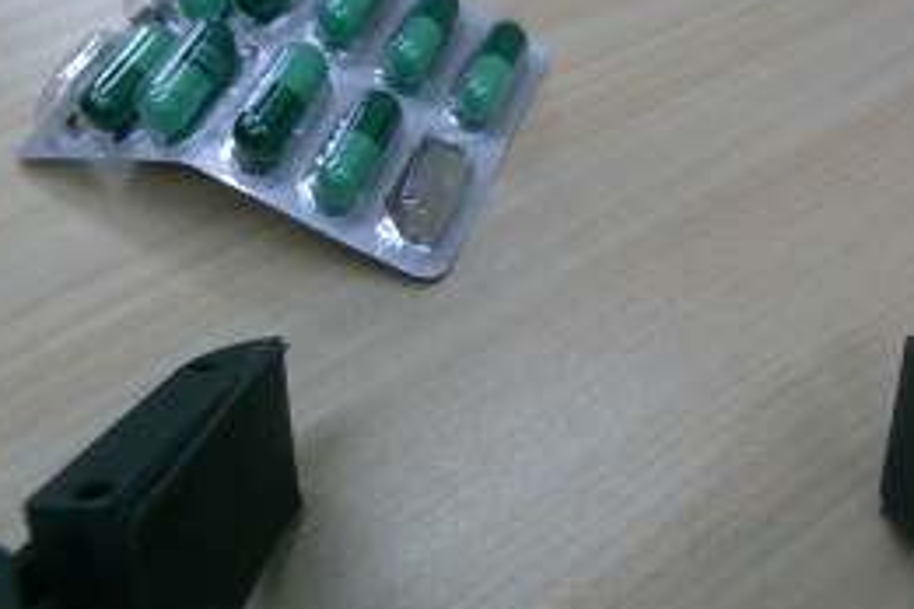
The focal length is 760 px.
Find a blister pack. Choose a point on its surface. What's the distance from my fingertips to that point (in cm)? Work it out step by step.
Where the fingertips would meet: at (593, 376), depth ≈ 11.4 cm
Blister pack: at (302, 71), depth ≈ 11.7 cm
Forward = object depth − fingertip depth = 11.7 − 11.4 = 0.3 cm
Right of the fingertips ≈ -4.5 cm
Down from the fingertips ≈ -4.7 cm
Distance = √(forward² + right² + down²) = √(0.3² + (-4.5)² + (-4.7)²) = 6.5 cm
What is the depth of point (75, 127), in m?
0.128
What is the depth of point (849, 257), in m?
0.125
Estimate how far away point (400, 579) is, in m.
0.099
